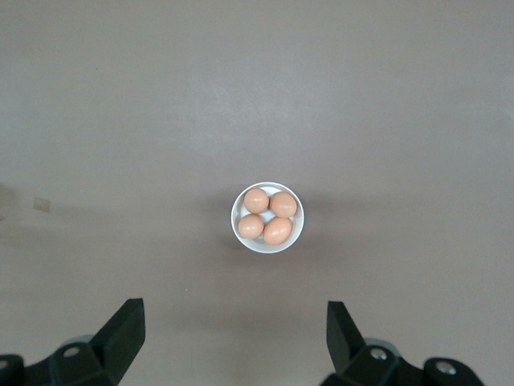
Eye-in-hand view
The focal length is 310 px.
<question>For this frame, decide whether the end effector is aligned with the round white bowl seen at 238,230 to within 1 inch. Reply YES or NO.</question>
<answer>NO.</answer>
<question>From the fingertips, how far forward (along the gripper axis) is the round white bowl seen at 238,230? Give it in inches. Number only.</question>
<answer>14</answer>
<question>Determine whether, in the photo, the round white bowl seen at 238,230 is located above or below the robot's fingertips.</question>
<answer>Above.</answer>
